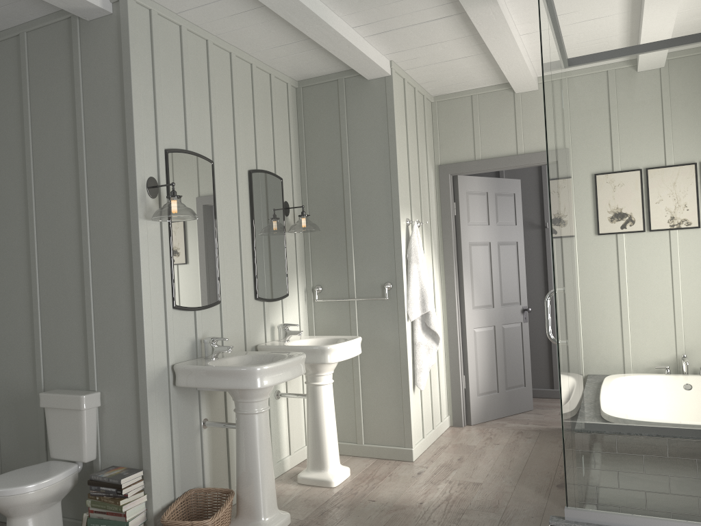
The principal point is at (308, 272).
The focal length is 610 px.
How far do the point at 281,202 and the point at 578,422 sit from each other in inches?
105

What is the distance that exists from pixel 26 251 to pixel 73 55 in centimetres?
108

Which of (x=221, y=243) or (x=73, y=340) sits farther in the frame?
(x=221, y=243)

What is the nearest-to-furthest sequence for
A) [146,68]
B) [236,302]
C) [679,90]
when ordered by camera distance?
[679,90], [146,68], [236,302]

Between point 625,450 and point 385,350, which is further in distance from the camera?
point 385,350

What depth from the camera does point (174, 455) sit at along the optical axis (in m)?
3.10

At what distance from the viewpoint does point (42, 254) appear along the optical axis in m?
3.30

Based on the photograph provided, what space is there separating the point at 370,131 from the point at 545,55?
7.58 feet

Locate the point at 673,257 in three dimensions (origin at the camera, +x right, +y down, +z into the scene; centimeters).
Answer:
(113, -5, 187)

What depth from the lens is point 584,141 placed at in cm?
198

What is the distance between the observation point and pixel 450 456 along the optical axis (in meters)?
4.26

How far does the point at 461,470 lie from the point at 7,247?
3.10 metres

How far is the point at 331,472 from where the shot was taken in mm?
3815

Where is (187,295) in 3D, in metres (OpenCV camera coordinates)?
(-0.65, 0.12, 3.26)

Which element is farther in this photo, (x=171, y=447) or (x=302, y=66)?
(x=302, y=66)

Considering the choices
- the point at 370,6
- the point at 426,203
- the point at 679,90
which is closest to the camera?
the point at 679,90

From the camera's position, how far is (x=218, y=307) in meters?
3.53

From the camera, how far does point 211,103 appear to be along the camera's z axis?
3553 mm

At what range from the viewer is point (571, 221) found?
2.00 m

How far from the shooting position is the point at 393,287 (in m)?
4.23

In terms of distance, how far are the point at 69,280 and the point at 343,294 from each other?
6.38 ft

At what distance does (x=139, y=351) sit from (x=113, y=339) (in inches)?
7.3

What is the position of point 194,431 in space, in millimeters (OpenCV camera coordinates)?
(-618, 858, 3274)
